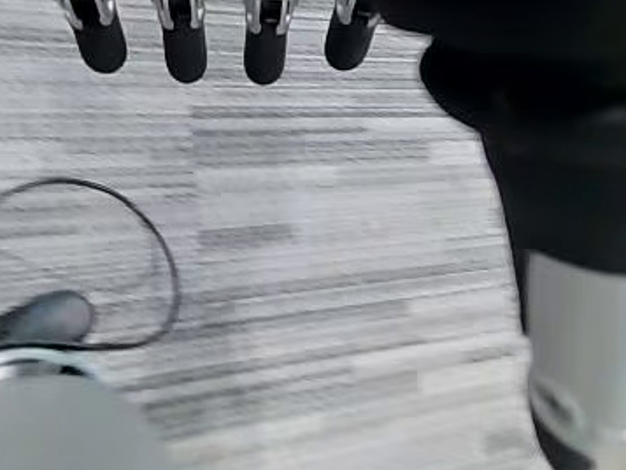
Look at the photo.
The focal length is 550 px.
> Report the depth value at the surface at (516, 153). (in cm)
6.6
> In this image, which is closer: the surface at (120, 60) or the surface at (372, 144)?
surface at (120, 60)
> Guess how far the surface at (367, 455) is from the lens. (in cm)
77.3
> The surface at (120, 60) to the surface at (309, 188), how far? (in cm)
56.8
